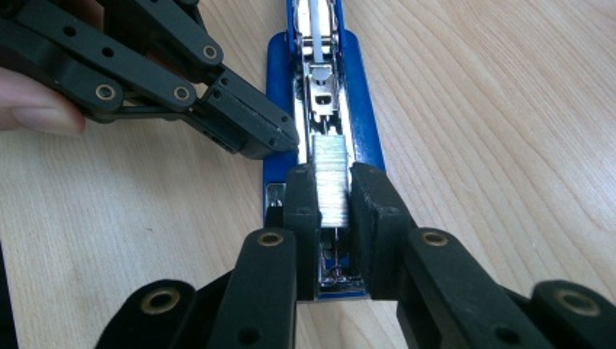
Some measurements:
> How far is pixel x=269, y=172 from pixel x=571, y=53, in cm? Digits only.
18.5
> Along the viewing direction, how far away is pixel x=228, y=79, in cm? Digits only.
11.4
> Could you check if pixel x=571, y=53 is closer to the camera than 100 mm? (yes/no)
No.
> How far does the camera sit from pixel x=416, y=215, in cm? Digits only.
14.9
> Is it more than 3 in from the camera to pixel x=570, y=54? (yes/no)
Yes.
